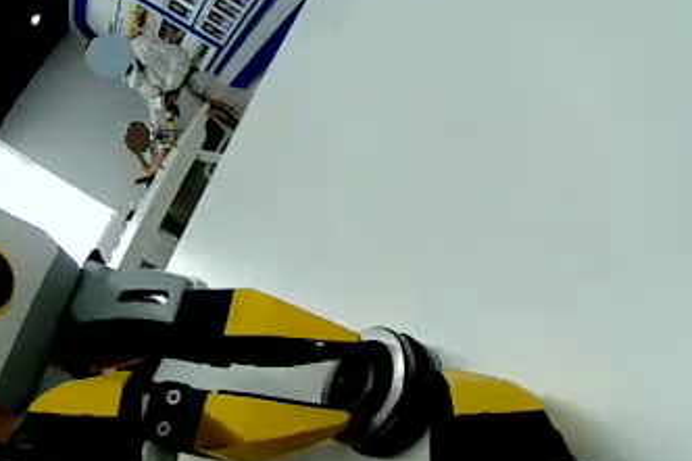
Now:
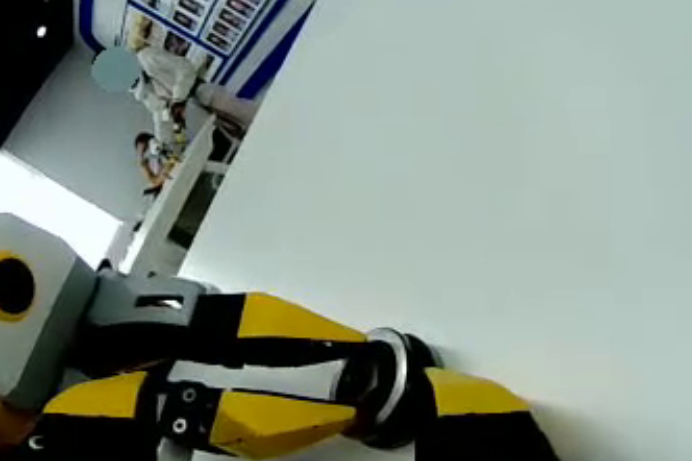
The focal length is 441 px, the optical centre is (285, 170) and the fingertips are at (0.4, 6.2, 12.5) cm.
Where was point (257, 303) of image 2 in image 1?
[245, 299]
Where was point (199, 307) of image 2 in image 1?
[184, 303]
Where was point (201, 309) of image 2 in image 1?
[186, 305]
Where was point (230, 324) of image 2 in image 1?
[217, 321]
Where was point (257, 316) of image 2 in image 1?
[245, 313]
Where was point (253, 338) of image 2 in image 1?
[241, 337]
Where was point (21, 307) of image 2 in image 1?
[0, 302]
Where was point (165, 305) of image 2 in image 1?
[151, 300]
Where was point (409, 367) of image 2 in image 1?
[407, 368]
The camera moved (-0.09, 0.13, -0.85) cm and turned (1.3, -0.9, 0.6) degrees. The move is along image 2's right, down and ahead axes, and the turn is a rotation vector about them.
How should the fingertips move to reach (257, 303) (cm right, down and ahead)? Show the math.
In image 1: (245, 299)
Lens distortion: small
With the camera's turn undone = (245, 299) rotated by (-1.3, 0.9, -0.6) degrees = (253, 310)
Shift in y = 310 − 303 = 7 px, too small to triangulate
Estimated depth ≈ 16.0 cm
Right of the camera ≈ -1.1 cm
Down from the camera ≈ 5.0 cm
From the fingertips = (right, down, depth) − fingertips = (-1.1, 5.0, 16.0) − (0.4, 6.2, 12.5) = (-1.5, -1.2, 3.5) cm
Between the fingers? no
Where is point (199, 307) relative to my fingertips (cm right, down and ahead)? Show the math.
In image 1: (184, 303)
Lens distortion: too large to triangulate
Estimated depth ≈ 16.7 cm
Right of the camera ≈ -3.4 cm
Down from the camera ≈ 5.4 cm
From the fingertips = (right, down, depth) − fingertips = (-3.4, 5.4, 16.7) − (0.4, 6.2, 12.5) = (-3.8, -0.8, 4.2) cm
Between the fingers? no
